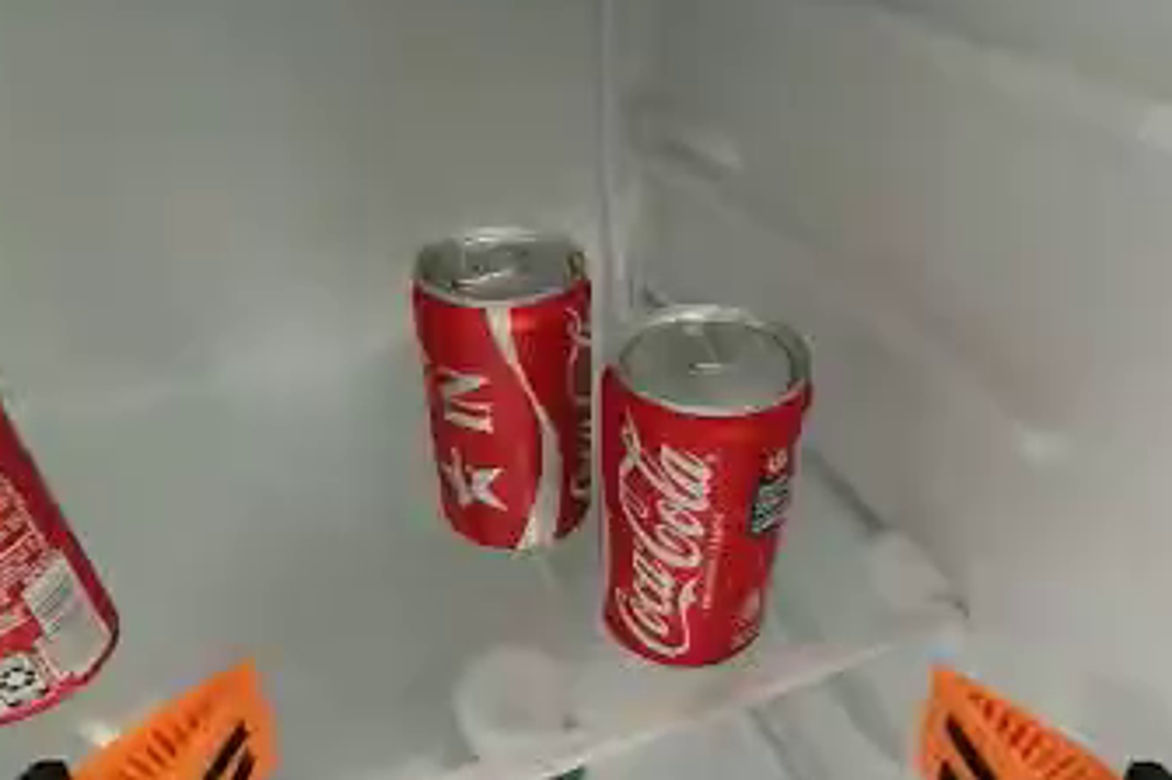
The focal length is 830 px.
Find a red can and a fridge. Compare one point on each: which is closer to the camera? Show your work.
Red can: pixel (505, 299), depth: about 24.9 cm
Fridge: pixel (1128, 36), depth: about 18.8 cm
Compare the depths: 18.8 < 24.9
Closer: fridge
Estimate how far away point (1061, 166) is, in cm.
21.2
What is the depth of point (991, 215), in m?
0.236
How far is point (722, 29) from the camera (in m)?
0.326
